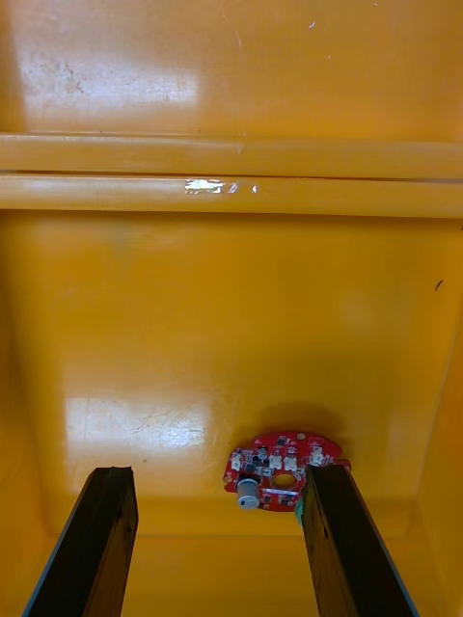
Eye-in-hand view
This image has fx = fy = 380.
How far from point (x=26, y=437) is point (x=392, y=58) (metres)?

Roughly 0.340 m.

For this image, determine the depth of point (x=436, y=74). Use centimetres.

Roughly 20.6 cm.

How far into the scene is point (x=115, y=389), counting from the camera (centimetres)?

Roughly 27.0 cm.

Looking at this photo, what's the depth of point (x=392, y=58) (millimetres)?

Roughly 204 mm.

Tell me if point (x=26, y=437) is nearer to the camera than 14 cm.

No.

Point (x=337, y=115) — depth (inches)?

Roughly 8.4 in.

